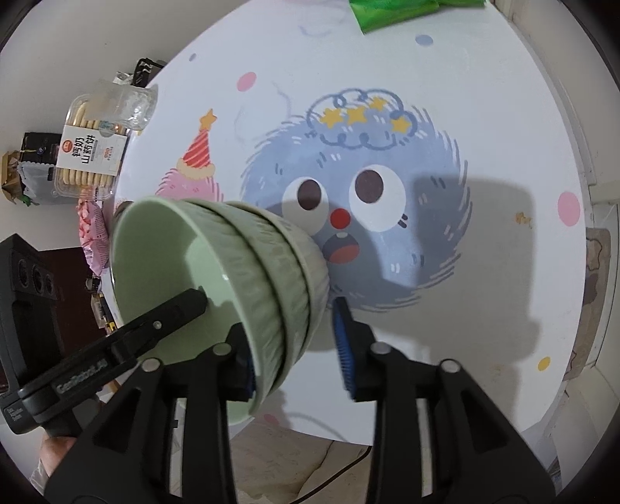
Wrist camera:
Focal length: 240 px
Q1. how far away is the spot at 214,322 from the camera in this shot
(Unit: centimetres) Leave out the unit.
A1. 14.7

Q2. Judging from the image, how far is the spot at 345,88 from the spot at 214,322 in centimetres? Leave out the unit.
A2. 19.6

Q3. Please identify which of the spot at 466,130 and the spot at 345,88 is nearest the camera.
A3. spot at 466,130

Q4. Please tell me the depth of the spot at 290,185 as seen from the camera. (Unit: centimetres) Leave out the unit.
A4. 18.4

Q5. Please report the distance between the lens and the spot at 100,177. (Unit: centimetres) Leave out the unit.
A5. 34.1

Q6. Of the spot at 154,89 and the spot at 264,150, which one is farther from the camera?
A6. spot at 154,89

